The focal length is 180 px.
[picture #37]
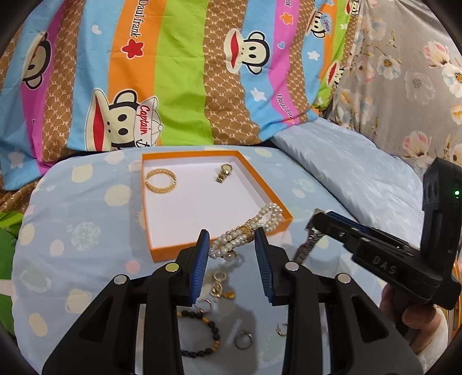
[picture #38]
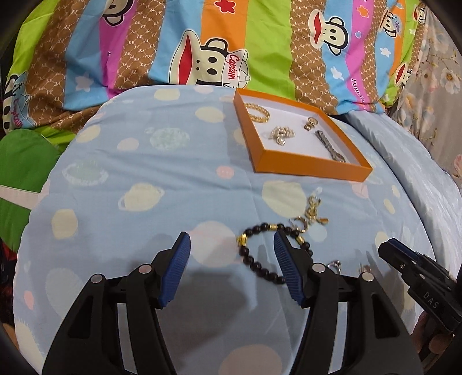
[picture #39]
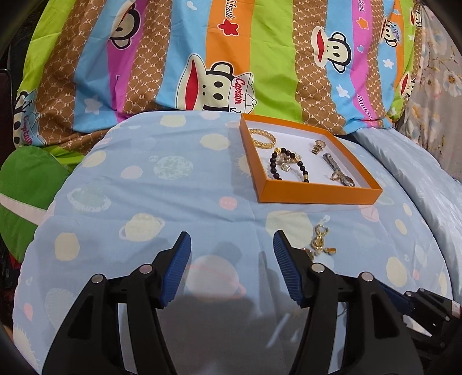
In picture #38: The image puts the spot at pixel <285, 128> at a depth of 0.267 meters.
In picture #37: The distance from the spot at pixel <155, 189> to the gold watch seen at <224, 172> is 0.140 meters.
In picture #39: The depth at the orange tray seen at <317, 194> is 0.192 meters.
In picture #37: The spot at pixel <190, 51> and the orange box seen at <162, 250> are 0.533 meters apart.
